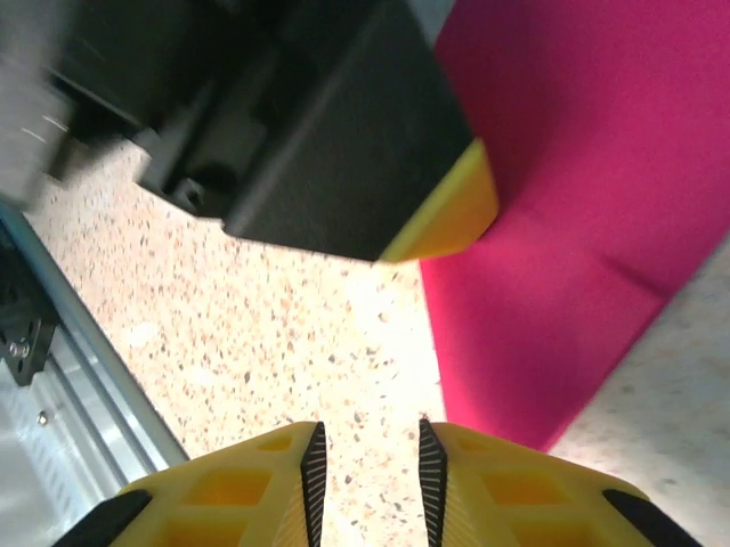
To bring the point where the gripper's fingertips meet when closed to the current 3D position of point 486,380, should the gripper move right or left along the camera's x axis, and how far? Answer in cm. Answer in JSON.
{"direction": "right", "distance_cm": 3.5}

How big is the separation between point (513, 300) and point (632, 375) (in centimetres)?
3.5

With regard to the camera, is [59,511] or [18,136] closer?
[18,136]

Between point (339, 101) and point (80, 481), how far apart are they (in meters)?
0.319

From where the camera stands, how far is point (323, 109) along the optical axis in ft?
0.278

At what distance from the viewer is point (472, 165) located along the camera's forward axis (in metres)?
0.098

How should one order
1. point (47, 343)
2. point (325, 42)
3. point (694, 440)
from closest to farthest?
point (325, 42)
point (694, 440)
point (47, 343)

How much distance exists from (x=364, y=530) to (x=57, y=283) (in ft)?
0.862

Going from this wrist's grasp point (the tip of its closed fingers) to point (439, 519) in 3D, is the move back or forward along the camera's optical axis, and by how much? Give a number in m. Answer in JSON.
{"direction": "back", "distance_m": 0.021}

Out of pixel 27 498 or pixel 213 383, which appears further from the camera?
pixel 27 498

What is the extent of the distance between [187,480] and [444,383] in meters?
0.093

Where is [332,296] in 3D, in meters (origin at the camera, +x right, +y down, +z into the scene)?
(-0.013, 0.007, 0.167)

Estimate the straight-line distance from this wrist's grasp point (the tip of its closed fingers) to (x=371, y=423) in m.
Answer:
0.070

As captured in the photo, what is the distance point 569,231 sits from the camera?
121mm

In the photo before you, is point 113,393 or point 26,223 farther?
point 26,223

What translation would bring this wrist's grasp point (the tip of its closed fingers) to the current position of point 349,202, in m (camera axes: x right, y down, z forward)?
(-0.005, -0.051, 0.003)

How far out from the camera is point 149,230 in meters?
0.232

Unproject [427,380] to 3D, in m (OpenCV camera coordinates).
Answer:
(0.020, 0.034, 0.147)

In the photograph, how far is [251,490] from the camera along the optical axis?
2.82 inches

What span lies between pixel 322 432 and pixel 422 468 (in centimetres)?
2.1

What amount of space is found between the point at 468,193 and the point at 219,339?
144 millimetres

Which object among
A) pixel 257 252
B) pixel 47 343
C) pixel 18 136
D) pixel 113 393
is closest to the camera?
pixel 18 136

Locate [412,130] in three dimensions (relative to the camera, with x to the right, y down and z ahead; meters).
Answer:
(0.009, -0.030, 0.090)

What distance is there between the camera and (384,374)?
6.15 inches

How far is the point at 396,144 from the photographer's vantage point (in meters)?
0.091

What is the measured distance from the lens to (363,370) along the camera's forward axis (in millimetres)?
161

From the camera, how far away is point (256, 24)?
0.082 metres
